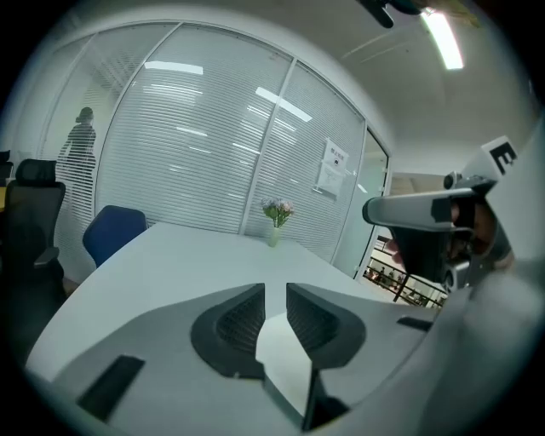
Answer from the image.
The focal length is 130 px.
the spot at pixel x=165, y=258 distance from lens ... 35cm
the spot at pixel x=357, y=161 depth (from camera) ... 121cm
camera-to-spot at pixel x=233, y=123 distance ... 69cm
